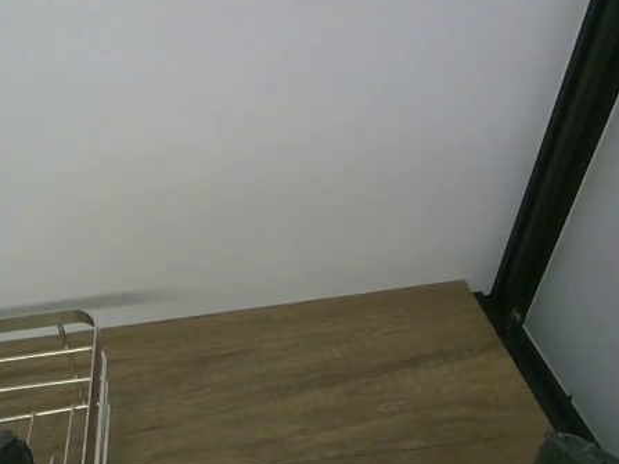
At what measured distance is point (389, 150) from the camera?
445 mm

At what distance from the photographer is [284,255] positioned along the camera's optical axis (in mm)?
491

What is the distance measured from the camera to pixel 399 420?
42.4 centimetres

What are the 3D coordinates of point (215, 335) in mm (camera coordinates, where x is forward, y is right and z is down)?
(491, -87, 96)

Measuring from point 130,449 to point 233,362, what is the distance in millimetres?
112

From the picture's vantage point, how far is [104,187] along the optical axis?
412 millimetres

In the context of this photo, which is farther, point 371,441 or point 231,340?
point 231,340

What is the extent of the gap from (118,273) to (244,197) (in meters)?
0.134

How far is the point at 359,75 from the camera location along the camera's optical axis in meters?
0.400

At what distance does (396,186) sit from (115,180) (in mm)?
230

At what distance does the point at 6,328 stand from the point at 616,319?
0.461 m

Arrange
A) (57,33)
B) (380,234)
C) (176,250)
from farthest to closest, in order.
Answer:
(380,234) → (176,250) → (57,33)

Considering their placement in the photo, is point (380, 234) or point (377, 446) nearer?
point (377, 446)

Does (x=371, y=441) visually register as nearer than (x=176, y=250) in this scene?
Yes

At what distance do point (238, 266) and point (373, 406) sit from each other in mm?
169

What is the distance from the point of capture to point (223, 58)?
14.66 inches

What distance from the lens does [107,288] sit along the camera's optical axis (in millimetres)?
473

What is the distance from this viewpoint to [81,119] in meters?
0.376

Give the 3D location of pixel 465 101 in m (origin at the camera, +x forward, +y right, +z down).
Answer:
(0.432, 0.120, -0.100)

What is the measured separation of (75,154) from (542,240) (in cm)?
40.4

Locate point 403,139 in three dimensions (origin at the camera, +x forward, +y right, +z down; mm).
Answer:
(441, 74, -73)

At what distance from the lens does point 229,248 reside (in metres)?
0.472

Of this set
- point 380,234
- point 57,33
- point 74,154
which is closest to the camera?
point 57,33
